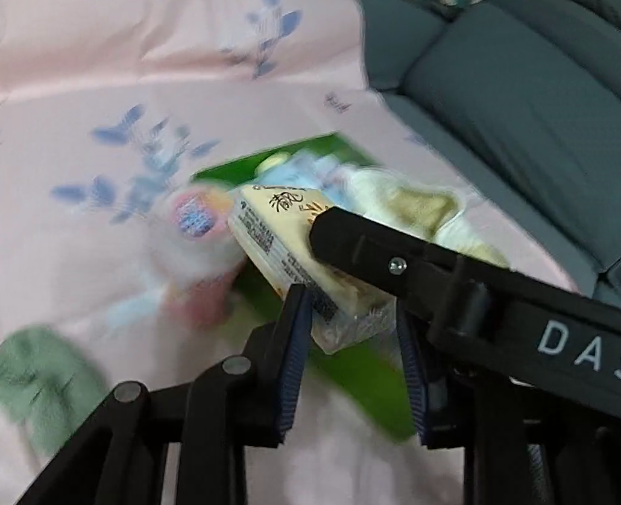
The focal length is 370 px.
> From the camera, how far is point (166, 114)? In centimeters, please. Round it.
roughly 45 centimeters
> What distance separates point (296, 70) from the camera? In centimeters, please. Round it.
roughly 66 centimeters
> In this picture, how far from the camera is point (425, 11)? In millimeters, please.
roughly 869 millimeters
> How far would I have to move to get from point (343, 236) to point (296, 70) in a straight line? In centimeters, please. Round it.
roughly 65 centimeters
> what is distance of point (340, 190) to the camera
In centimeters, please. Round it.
roughly 33 centimeters
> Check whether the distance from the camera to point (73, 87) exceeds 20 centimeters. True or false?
true
